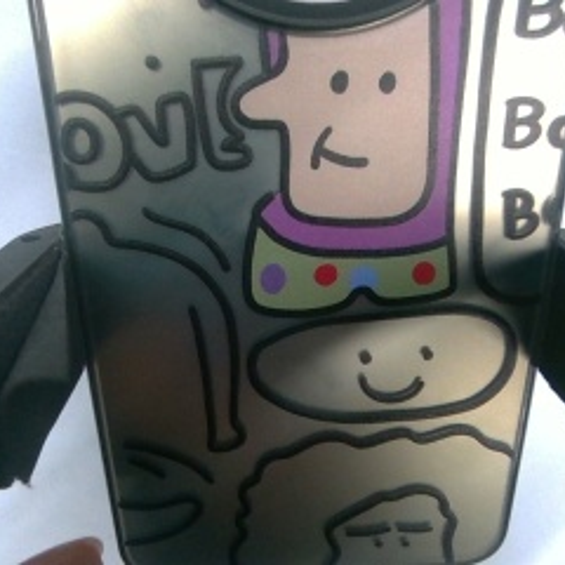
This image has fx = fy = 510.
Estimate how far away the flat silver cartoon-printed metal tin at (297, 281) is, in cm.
7.4
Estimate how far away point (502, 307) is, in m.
0.076
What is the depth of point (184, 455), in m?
0.079
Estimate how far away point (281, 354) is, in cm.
7.5
